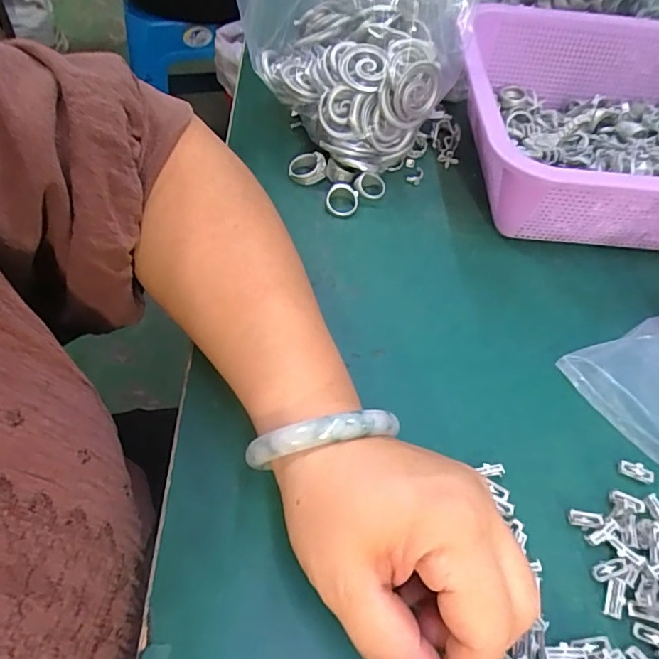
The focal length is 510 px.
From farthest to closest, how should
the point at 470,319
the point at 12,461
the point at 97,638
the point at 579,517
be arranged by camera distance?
the point at 470,319 → the point at 579,517 → the point at 97,638 → the point at 12,461

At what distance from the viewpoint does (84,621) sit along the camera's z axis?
198mm

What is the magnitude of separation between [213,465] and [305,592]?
2.84 inches

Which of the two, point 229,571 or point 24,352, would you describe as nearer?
point 24,352

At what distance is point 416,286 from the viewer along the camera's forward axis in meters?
0.34

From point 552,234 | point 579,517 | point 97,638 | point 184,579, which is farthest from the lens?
point 552,234

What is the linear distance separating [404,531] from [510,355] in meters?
0.17

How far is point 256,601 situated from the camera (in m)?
0.23

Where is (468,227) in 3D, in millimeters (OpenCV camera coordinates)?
(103, -76, 376)

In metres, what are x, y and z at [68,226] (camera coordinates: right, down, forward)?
(-0.121, -0.048, 0.233)

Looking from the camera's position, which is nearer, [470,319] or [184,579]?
[184,579]

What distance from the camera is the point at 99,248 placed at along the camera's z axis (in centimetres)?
24.0

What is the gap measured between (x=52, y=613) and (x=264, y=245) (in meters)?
0.17

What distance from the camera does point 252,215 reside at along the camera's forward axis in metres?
0.27

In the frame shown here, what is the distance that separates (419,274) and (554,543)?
175 millimetres

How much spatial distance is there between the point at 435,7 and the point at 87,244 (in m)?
0.33

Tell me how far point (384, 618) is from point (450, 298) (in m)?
0.20

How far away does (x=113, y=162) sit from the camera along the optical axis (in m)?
0.23

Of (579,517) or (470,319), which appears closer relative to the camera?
(579,517)

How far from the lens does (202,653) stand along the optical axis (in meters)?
0.21

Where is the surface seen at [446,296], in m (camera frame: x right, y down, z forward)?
(0.076, -0.022, 0.333)

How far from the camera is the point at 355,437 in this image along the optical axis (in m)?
0.20

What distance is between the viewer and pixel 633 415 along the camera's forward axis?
29.2cm
